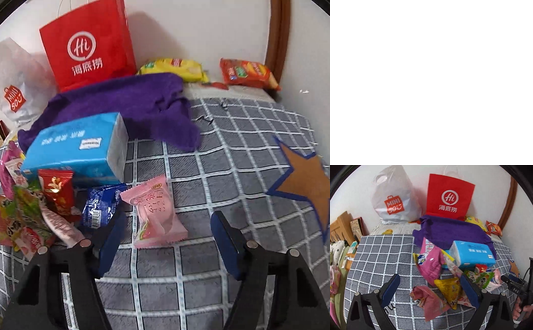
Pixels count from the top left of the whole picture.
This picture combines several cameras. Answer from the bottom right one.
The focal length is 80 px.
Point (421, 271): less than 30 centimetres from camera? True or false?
true
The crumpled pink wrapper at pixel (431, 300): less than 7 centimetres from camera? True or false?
false
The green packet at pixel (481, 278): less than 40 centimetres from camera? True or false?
true
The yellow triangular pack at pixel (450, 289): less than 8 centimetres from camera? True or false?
false
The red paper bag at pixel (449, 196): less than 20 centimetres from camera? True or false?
false
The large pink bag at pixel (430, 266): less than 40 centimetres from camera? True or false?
true
